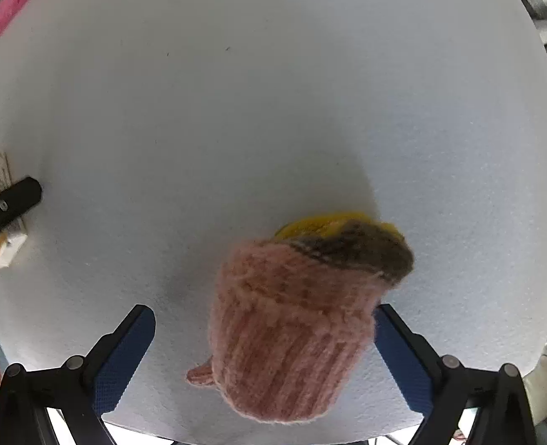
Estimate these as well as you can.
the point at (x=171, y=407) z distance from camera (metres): 0.12
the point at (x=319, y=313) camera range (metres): 0.08
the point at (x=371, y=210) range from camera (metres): 0.10
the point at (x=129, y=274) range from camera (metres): 0.11
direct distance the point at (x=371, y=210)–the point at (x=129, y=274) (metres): 0.11
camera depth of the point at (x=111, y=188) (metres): 0.10
